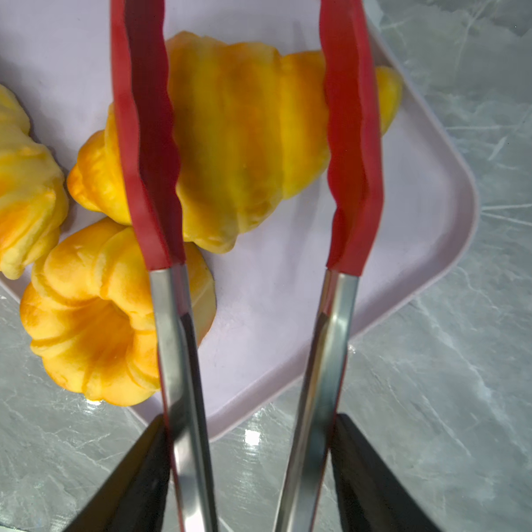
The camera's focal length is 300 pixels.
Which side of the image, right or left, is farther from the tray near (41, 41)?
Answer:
right
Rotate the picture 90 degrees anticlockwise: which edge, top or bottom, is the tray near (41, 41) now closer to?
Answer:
bottom
